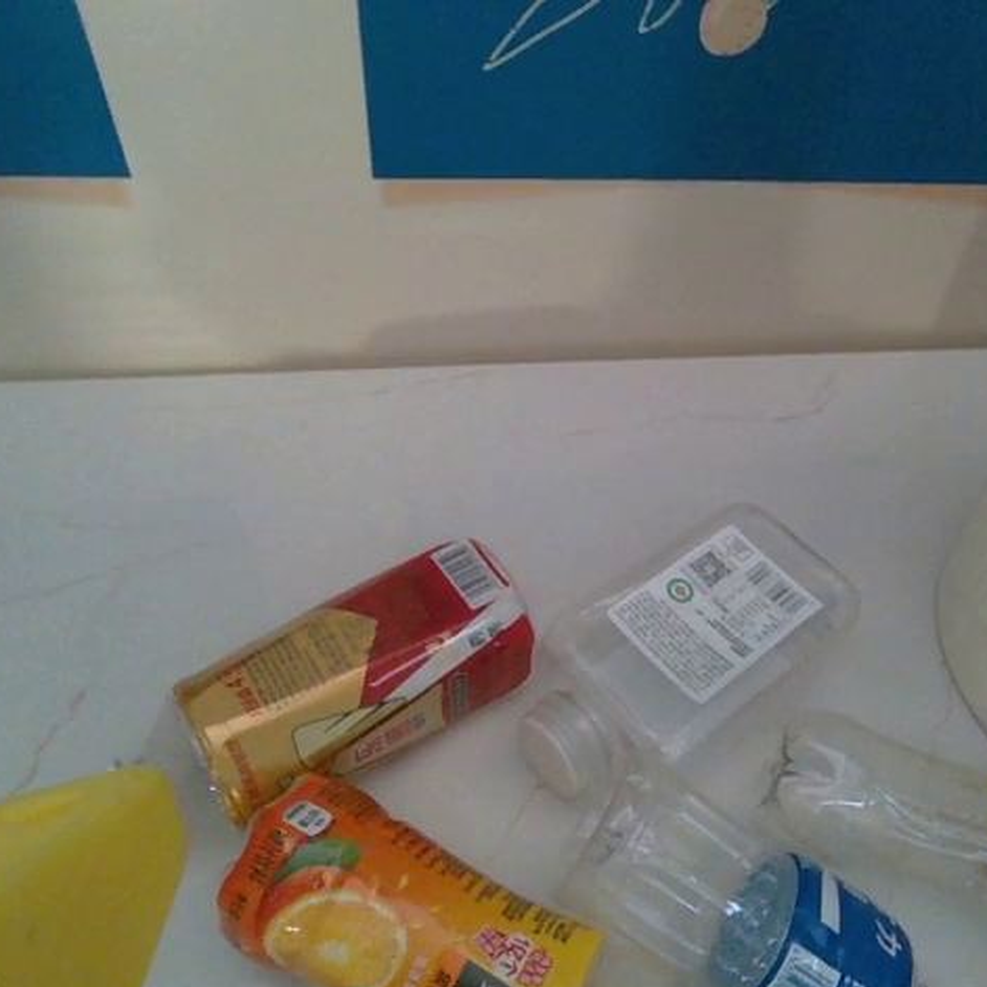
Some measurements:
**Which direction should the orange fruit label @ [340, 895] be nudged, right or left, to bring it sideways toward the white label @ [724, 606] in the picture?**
right

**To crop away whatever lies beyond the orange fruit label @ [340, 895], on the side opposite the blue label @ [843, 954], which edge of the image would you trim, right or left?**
left

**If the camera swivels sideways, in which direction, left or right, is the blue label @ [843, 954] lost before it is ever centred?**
left

